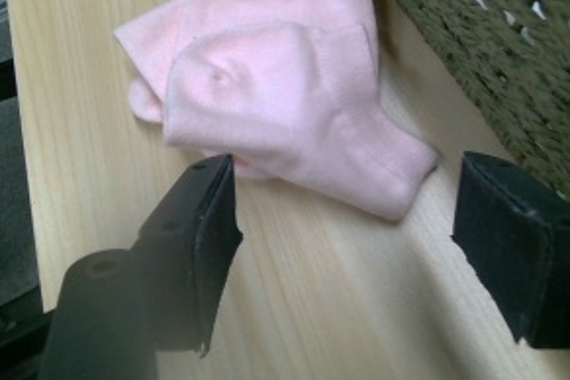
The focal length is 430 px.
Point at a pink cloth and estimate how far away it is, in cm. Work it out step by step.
Pixel: (253, 51)
Edge pixels: (164, 129), (376, 43)
Size in the image = √((376 - 164)² + (129 - 43)²) = 229 px
True size ≈ 8.6 cm
Distance from the camera = focal length · true size / size in the image = 430 · 8.6 / 229 = 16.1 cm
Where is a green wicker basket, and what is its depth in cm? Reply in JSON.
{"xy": [555, 55], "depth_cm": 11.1}
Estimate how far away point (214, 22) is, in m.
0.177
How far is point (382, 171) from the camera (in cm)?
15.3
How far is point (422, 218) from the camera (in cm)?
15.0
